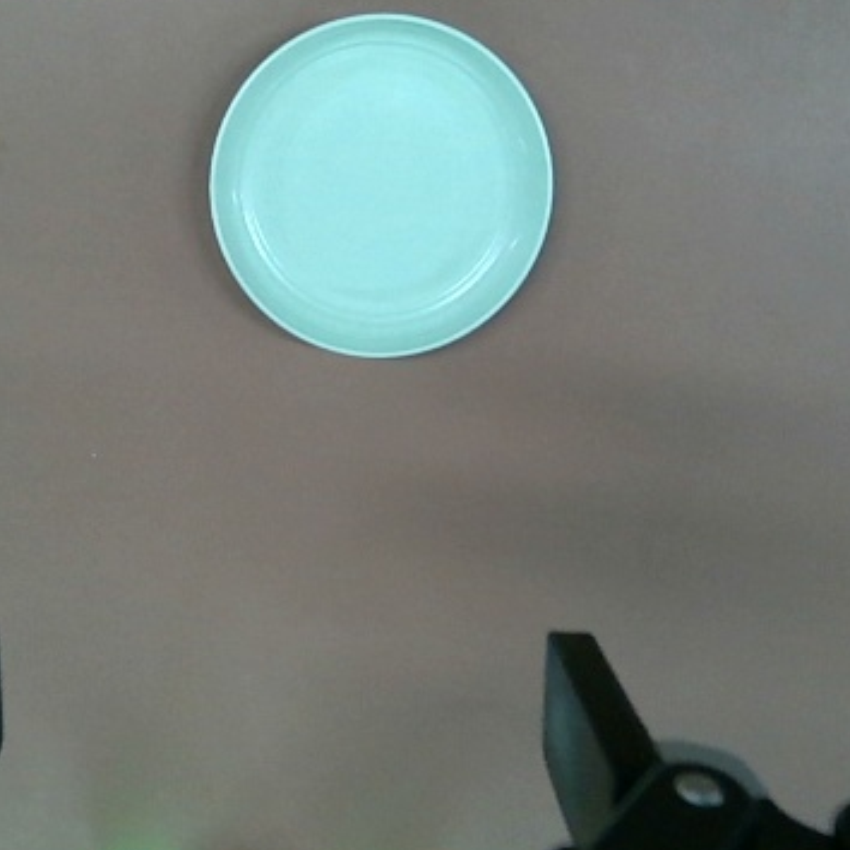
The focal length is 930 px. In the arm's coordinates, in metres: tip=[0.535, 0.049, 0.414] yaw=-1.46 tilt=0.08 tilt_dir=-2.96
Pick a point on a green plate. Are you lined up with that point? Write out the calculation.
Green plate: at (382, 188)
Going straight down, the gripper lands at: (313, 276)
Gap right in the image ≈ 0.042 m
Gap up in the image ≈ 0.053 m
Image right, in the arm's axes = (cos(yaw), sin(yaw)) = (cos(-1.46), sin(-1.46)) = (0.111, -0.994)
Image up, in the arm's axes = (-sin(yaw), cos(yaw)) = (0.994, 0.111)
Move = gap right × image right + gap up × image up = 0.042 × (0.111, -0.994) + 0.053 × (0.994, 0.111) = (0.057, -0.036) m
Goal = tip + move = (0.535, 0.049) + (0.057, -0.036) = (0.592, 0.013) m
Distance to move = √(0.057² + (-0.036)²) = 0.067 m
Lined up (within 0.02 m)? 0.067 ≥ 0.02, so no
